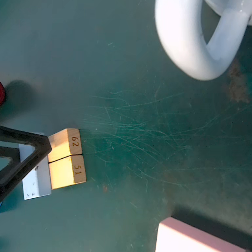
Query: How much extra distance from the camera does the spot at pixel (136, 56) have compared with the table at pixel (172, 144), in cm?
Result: Approximately 3 cm.
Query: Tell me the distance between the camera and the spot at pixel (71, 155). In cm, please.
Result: About 22 cm.
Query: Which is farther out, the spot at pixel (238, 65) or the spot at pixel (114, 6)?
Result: The spot at pixel (114, 6) is deeper.
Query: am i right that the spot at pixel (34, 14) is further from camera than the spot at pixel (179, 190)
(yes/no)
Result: yes
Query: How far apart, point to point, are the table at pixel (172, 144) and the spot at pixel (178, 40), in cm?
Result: Around 9 cm.
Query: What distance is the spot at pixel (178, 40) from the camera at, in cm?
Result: Depth: 8 cm.
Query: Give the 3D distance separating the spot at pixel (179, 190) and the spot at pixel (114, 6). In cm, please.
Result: That's roughly 16 cm.
